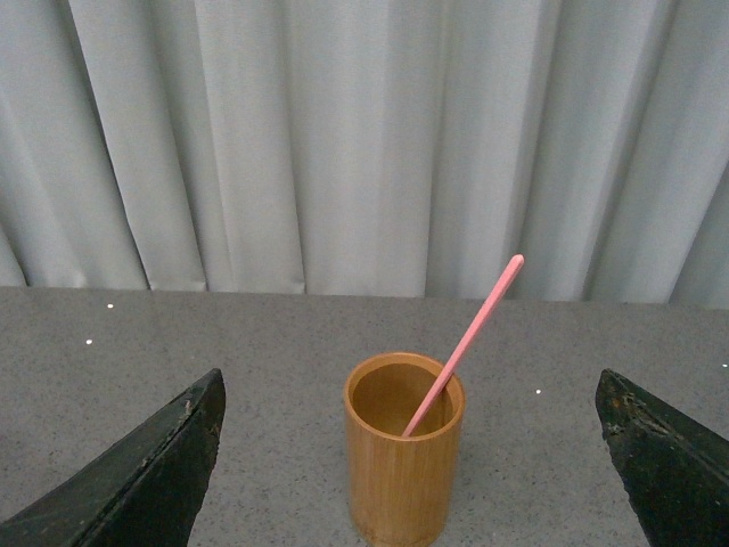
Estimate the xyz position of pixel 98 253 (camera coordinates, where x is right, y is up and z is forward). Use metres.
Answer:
(-0.369, 0.035, 0.623)

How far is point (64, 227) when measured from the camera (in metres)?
0.60

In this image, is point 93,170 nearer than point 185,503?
No

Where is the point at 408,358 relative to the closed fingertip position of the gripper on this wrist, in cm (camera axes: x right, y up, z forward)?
(2.4, -3.6, 23.4)

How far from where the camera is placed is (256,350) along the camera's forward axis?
537mm

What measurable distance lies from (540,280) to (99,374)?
1.931ft

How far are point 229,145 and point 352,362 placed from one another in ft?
0.94

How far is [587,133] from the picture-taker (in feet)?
1.80

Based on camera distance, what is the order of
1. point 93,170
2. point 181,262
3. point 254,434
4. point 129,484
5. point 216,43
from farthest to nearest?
point 181,262 → point 93,170 → point 216,43 → point 254,434 → point 129,484

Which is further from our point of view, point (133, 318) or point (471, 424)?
point (133, 318)

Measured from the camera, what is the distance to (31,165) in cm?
55.9

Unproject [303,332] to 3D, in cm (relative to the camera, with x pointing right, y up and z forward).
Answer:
(-7.7, -6.6, 56.7)

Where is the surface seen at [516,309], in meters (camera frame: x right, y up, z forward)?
(0.205, -0.041, 0.614)

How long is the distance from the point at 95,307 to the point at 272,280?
241 millimetres

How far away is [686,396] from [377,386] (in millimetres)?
366

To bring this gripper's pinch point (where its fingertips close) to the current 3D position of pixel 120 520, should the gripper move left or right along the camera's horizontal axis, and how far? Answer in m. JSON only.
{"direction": "left", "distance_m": 0.043}

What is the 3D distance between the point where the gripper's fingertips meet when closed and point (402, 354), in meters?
0.24

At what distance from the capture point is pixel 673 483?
0.255 feet

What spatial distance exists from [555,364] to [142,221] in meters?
0.54

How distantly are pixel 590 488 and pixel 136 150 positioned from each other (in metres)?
0.58

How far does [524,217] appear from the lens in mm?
628

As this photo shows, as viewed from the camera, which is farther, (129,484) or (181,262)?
(181,262)

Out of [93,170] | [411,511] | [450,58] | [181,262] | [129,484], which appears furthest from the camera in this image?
[181,262]

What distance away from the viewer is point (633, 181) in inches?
23.64

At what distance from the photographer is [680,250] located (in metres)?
0.59

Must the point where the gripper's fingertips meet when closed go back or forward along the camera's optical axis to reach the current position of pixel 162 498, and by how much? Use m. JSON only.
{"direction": "back", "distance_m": 0.025}

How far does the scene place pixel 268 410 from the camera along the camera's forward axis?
0.46 metres
